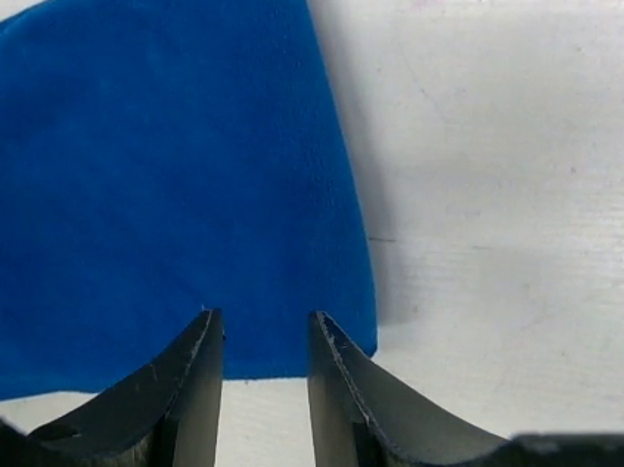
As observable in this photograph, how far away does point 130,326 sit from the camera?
252 mm

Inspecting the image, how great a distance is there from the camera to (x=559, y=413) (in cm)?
21.6

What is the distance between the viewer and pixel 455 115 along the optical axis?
19.4 cm

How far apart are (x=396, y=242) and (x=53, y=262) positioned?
15.3cm

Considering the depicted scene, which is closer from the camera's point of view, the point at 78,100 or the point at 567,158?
the point at 567,158

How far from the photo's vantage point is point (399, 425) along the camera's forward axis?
7.7cm

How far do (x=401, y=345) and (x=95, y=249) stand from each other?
0.135 m

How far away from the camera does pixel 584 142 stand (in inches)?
7.30

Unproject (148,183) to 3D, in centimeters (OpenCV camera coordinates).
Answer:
(-6.5, -2.0, 22.6)

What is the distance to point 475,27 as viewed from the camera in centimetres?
18.5

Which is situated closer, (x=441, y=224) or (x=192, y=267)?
(x=441, y=224)

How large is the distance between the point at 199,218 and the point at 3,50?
10.7 centimetres

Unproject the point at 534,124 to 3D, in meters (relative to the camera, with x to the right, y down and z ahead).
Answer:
(0.069, -0.034, 0.188)

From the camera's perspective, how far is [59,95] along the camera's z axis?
8.95 inches

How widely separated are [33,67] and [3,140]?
39mm

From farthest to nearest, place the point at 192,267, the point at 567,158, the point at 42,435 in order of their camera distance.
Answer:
the point at 192,267, the point at 567,158, the point at 42,435

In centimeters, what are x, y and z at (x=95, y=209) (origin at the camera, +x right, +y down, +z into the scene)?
(-9.1, -1.0, 23.8)

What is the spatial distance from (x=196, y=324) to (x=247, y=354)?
11.3cm

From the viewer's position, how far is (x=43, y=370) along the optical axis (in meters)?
0.276

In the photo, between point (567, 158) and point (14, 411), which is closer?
point (567, 158)

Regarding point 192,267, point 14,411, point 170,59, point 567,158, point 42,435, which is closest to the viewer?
point 42,435

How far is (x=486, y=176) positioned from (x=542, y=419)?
95 mm

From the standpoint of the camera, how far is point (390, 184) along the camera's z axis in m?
0.208
